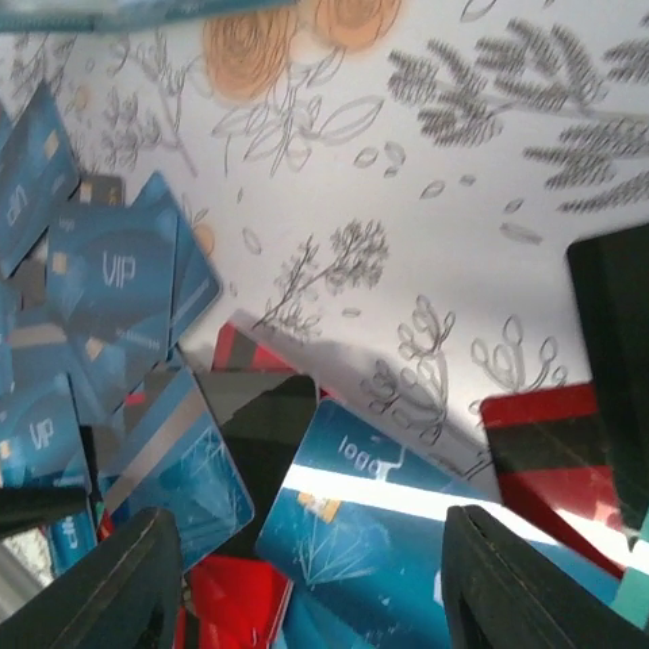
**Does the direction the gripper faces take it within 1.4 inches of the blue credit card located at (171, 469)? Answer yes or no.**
no

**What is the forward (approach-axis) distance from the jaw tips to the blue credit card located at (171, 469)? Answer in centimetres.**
8.6 centimetres

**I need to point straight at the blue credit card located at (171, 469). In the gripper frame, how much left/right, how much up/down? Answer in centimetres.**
5.1 centimetres left, 5.7 centimetres down

